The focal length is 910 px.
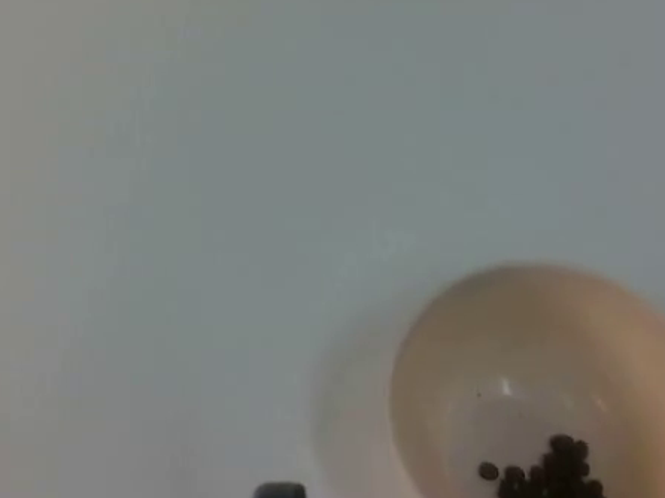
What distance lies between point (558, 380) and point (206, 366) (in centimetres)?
17.9

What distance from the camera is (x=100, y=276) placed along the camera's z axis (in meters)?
0.479

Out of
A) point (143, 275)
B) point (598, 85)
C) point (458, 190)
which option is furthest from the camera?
point (598, 85)

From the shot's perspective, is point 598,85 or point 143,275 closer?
point 143,275

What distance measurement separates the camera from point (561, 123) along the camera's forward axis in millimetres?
563

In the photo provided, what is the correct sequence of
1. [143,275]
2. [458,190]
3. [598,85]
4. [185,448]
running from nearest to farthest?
[185,448], [143,275], [458,190], [598,85]

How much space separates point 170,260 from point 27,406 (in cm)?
10.5

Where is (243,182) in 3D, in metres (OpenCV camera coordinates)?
(-0.050, -0.037, 0.519)

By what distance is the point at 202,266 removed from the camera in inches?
19.19

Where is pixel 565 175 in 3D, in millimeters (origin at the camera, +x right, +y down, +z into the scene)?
(137, -43, 542)

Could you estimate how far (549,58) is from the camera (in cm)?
59.0

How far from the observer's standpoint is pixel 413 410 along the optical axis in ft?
1.434

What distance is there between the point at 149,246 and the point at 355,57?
0.603ft

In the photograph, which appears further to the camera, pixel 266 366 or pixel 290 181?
pixel 290 181

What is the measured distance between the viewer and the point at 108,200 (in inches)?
19.83

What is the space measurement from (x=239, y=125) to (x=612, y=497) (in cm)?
28.7

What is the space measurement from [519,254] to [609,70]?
0.514ft

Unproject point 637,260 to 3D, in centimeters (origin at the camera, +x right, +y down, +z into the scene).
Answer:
(17.0, 0.6, 51.5)

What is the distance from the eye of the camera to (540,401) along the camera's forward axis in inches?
18.13

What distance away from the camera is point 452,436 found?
447mm

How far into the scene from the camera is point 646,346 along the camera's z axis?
0.421m

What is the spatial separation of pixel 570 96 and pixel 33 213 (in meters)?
0.327

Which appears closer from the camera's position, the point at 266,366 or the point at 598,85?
the point at 266,366
